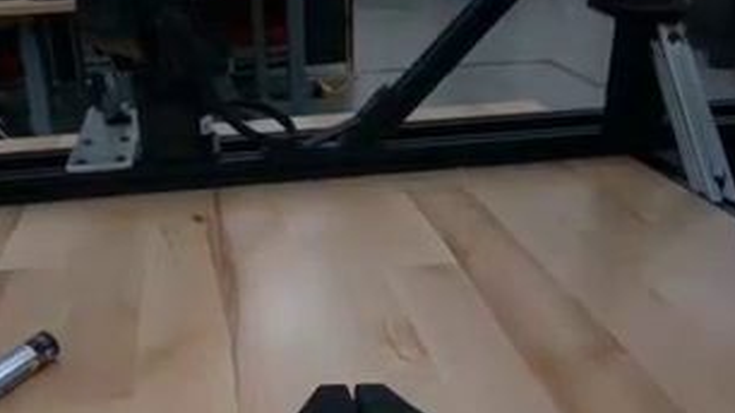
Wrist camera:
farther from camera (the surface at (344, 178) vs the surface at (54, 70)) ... The surface at (54, 70)
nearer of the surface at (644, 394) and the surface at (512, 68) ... The surface at (644, 394)
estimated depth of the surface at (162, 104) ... 0.564 m
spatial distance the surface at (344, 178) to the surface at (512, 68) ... 3.433 m
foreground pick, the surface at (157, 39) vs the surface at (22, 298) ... The surface at (22, 298)
